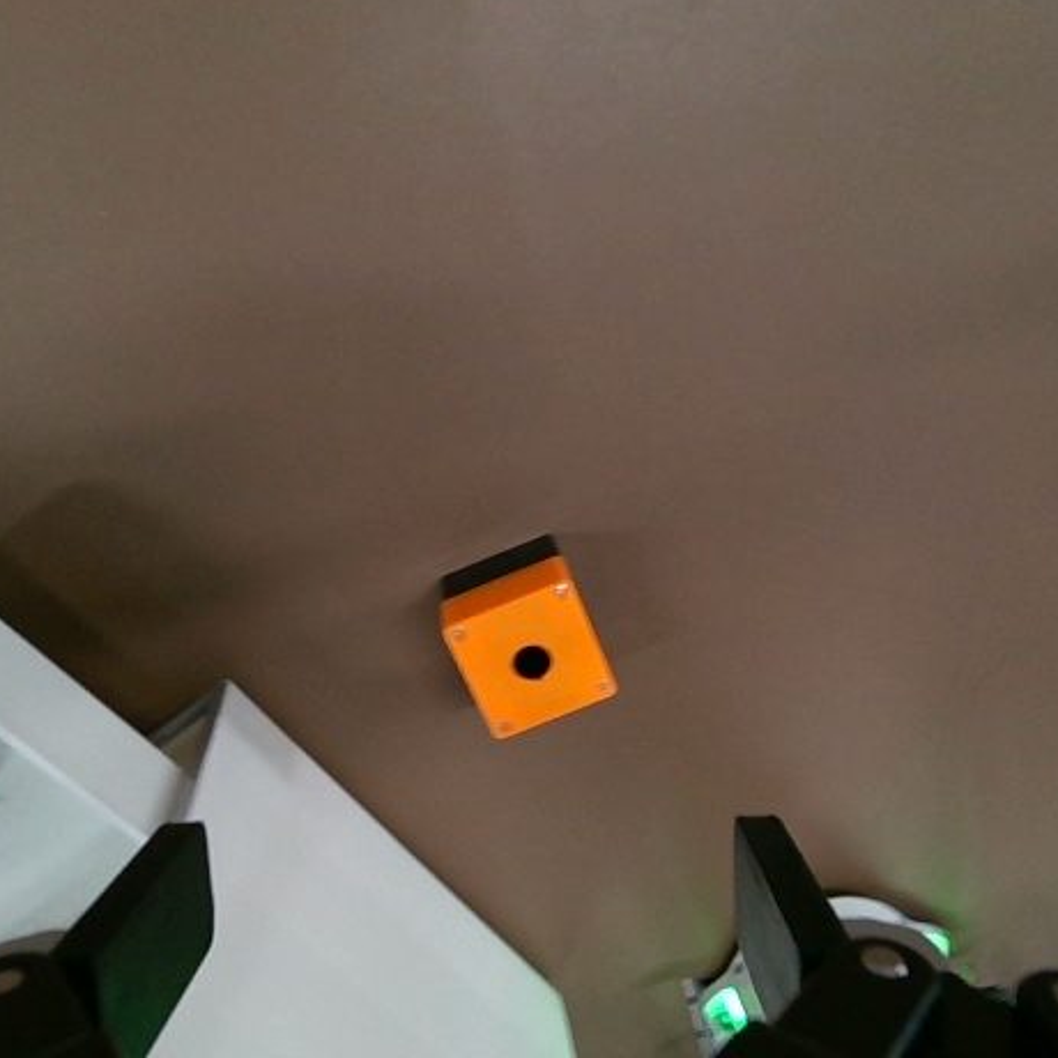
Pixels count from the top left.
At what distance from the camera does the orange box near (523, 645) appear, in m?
0.477 meters
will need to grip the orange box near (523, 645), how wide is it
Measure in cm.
7.3 centimeters
